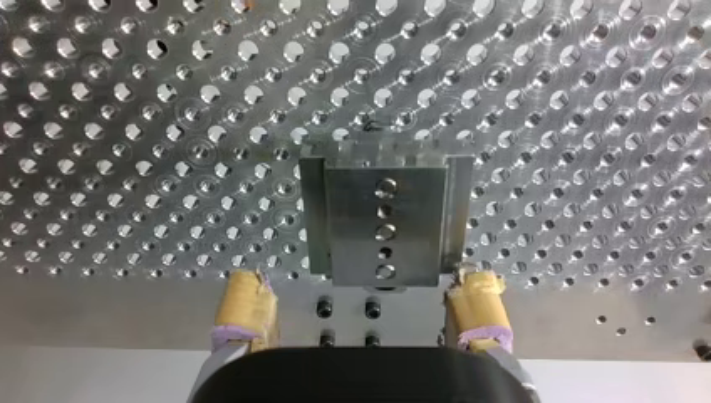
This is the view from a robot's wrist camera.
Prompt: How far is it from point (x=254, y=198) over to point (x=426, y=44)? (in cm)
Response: 11.7 cm

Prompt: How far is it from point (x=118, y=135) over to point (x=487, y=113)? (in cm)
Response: 17.8 cm

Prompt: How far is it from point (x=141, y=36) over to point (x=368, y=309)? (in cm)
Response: 18.9 cm

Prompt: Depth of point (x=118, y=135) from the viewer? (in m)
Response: 0.248 m

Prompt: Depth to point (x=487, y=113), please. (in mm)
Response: 236 mm

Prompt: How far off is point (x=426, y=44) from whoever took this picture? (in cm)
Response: 21.9 cm

